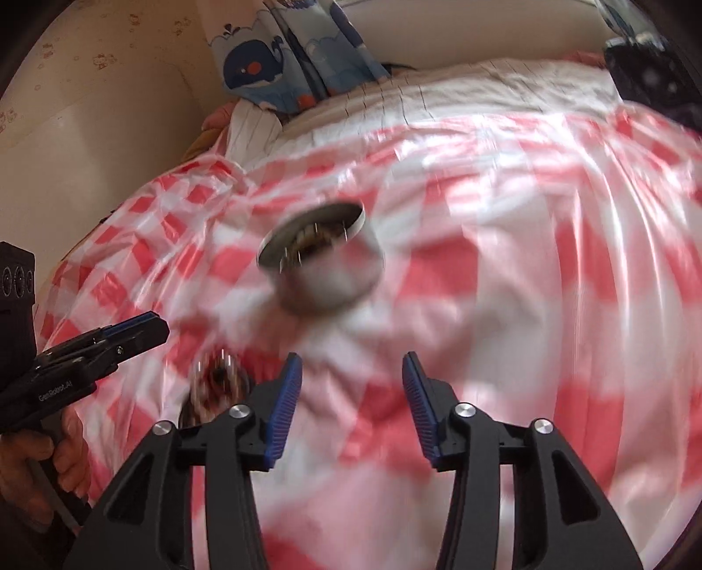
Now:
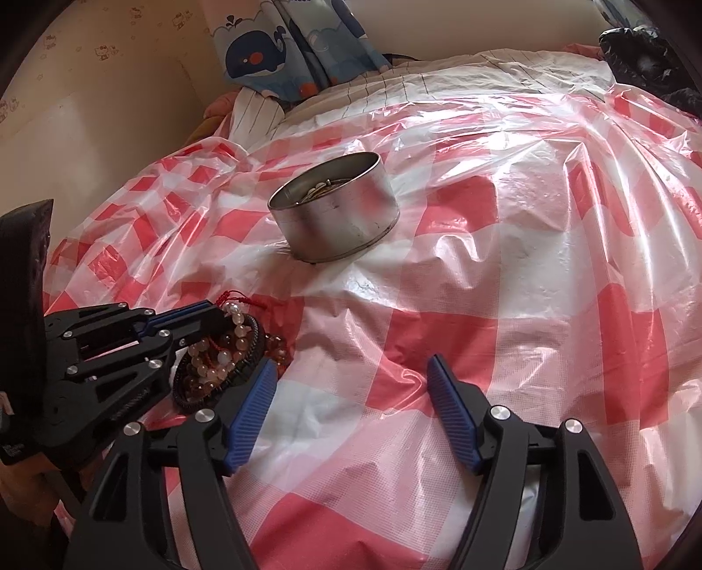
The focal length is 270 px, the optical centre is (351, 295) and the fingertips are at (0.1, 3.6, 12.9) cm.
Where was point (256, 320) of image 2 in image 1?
[248, 374]
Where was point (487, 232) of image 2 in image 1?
[464, 302]
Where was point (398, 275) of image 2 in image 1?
[375, 344]
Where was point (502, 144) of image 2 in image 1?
[492, 190]
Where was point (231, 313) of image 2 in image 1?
[225, 367]
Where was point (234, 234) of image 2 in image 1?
[227, 276]
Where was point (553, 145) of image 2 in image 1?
[544, 193]
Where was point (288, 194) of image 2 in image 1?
[278, 240]
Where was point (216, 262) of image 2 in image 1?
[212, 307]
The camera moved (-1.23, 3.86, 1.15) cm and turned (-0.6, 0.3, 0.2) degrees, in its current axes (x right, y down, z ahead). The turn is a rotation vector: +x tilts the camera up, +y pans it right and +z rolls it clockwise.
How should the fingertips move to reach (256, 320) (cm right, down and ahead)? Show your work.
Match in image 1: (248, 374)
Lens distortion: too large to triangulate
Depth by eye ≈ 16.0 cm
Right of the camera ≈ -5.9 cm
Down from the camera ≈ 1.5 cm
From the fingertips = (right, down, depth) - fingertips = (-5.9, 1.5, 16.0) - (0.1, 3.6, 12.9) = (-6.0, -2.1, 3.1) cm
If I closed now, would that point be between the fingertips? no
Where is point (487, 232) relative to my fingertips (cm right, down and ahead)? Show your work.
Match in image 1: (464, 302)
Lens distortion: too large to triangulate
Depth by eye ≈ 13.6 cm
Right of the camera ≈ 7.7 cm
Down from the camera ≈ -3.6 cm
From the fingertips = (right, down, depth) - fingertips = (7.7, -3.6, 13.6) - (0.1, 3.6, 12.9) = (7.6, -7.2, 0.7) cm
If I closed now, would that point be between the fingertips? no
